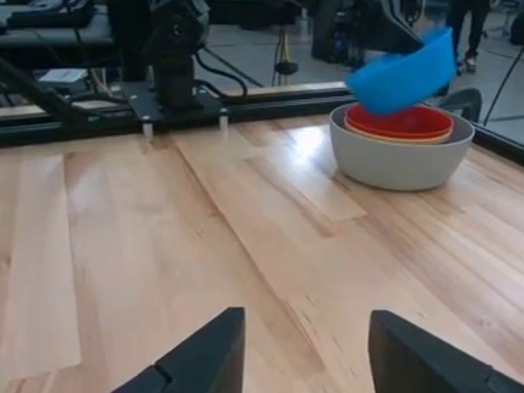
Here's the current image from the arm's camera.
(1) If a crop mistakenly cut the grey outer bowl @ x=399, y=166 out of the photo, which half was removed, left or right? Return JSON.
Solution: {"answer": "right"}
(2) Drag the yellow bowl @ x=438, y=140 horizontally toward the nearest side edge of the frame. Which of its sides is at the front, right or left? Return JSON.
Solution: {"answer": "right"}
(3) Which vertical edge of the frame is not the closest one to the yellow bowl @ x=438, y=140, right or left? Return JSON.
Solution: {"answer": "left"}
